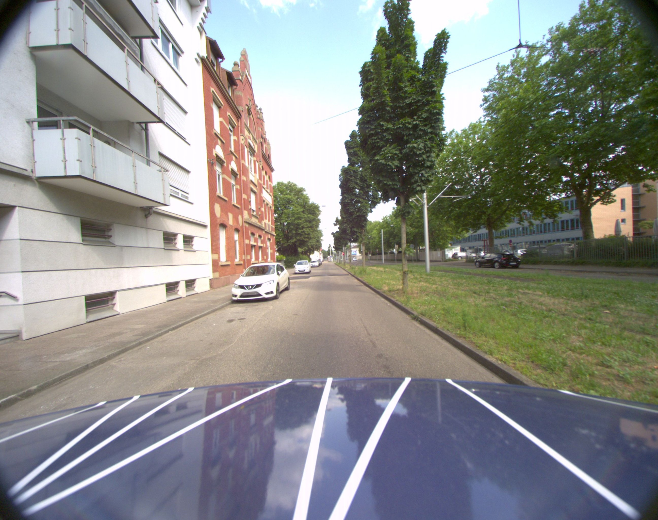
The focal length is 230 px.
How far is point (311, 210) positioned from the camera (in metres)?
45.4

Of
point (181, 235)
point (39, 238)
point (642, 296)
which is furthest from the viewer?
point (181, 235)

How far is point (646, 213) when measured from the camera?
3807 cm

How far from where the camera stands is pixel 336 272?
26197mm

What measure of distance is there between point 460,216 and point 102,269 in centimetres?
3498

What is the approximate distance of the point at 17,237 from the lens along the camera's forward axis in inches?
190

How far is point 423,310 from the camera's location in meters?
6.37

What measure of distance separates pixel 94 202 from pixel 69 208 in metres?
0.68

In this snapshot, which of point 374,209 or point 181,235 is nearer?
point 181,235

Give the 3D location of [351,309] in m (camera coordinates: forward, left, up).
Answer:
(7.47, -0.70, -1.51)

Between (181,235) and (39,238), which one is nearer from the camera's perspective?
(39,238)

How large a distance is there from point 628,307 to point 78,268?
1392cm

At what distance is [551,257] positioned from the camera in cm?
2042

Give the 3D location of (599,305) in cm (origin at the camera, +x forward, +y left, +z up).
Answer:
(608, -708, -114)

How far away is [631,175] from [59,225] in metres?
33.5

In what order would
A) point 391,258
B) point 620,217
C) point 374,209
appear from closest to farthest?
point 374,209 < point 620,217 < point 391,258

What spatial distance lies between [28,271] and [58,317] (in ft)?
4.04

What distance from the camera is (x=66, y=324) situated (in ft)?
18.5

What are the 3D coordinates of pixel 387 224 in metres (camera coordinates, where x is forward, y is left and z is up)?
(57.80, -14.36, 9.43)

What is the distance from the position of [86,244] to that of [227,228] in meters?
8.64

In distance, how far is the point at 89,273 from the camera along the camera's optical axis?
246 inches

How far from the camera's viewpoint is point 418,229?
142 feet

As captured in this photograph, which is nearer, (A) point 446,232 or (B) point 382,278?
(B) point 382,278
